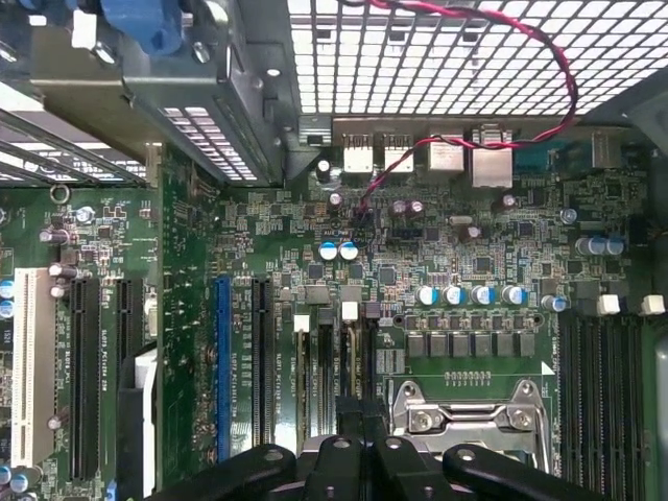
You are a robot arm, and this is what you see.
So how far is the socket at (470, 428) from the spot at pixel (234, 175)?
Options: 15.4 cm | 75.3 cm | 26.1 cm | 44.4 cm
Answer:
15.4 cm
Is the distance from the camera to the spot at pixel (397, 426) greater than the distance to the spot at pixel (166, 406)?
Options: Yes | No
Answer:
Yes
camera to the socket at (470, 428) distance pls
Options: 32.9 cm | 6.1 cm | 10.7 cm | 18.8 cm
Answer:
18.8 cm
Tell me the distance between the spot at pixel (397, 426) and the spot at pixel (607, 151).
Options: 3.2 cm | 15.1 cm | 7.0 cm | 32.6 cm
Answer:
15.1 cm
